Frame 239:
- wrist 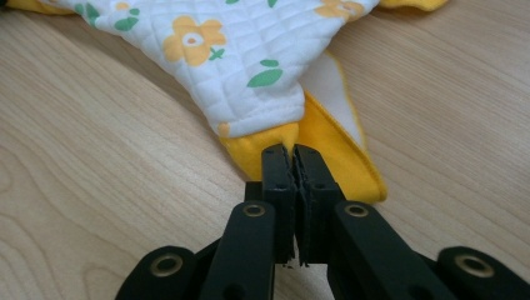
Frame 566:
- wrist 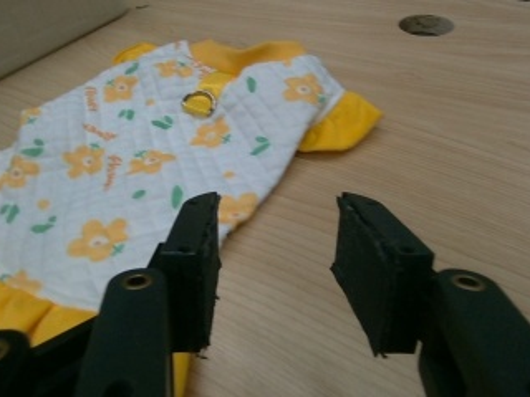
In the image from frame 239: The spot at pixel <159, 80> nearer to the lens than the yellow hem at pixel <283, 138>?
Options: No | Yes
No
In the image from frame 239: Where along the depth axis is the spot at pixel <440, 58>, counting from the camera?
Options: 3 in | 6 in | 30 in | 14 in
6 in
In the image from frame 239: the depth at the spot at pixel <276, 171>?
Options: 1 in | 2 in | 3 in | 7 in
3 in
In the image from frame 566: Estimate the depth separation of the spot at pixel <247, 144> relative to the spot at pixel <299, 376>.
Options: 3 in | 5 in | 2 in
3 in
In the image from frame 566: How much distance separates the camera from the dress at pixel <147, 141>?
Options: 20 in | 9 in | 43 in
9 in
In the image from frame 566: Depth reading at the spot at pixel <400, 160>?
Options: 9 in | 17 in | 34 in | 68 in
9 in
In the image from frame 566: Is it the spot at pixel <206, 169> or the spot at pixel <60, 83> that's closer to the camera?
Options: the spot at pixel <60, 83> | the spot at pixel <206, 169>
the spot at pixel <206, 169>
